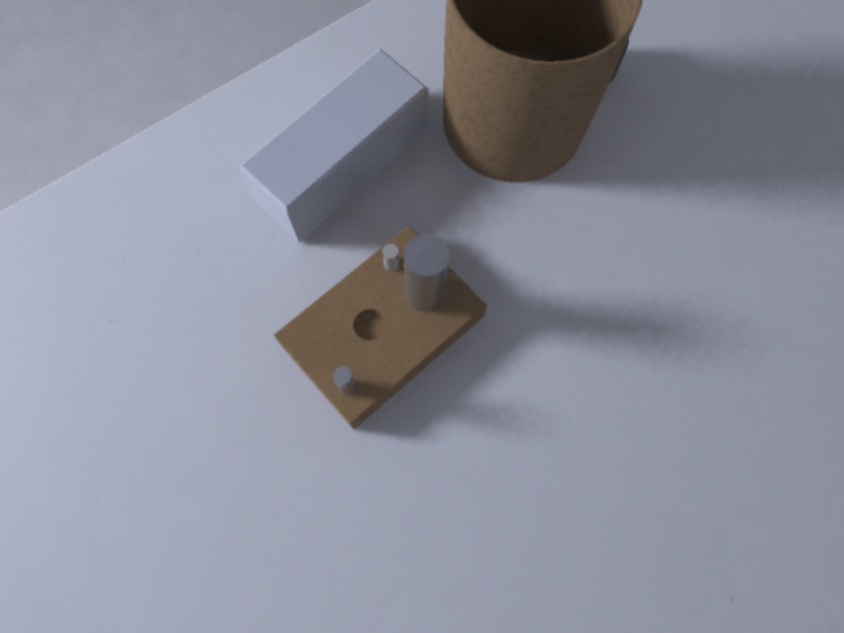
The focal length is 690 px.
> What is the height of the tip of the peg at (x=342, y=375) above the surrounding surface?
2.3 cm
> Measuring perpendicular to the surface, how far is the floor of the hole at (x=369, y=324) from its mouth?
0.4 cm
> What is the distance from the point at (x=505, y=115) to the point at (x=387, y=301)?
9.3 cm
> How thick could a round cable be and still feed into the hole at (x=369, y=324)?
1.4 cm
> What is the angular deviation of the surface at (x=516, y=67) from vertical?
0°
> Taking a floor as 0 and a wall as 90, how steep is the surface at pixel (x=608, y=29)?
89°
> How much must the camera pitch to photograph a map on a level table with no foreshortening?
18°
